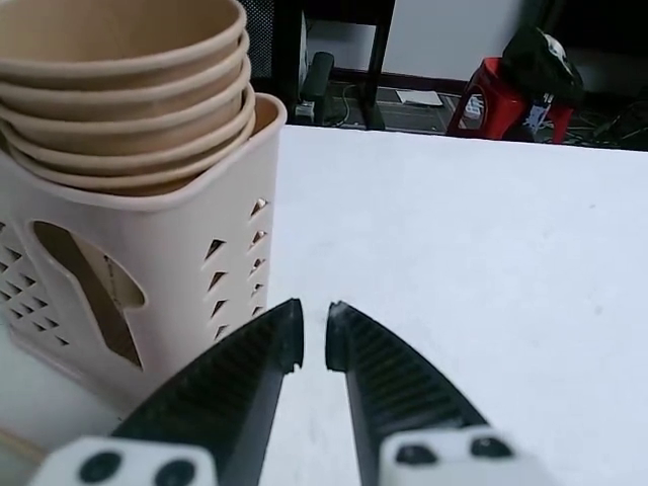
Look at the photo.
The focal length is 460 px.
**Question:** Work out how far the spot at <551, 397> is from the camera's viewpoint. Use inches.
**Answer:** 10.6 inches.

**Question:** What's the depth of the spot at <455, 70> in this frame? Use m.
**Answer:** 1.795 meters.

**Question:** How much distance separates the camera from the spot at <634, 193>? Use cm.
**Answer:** 41.6 centimeters.

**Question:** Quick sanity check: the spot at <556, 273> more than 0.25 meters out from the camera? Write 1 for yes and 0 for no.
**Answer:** 1

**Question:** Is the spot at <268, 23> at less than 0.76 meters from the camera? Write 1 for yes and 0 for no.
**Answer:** 1

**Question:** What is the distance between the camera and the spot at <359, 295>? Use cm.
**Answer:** 30.9 centimeters.

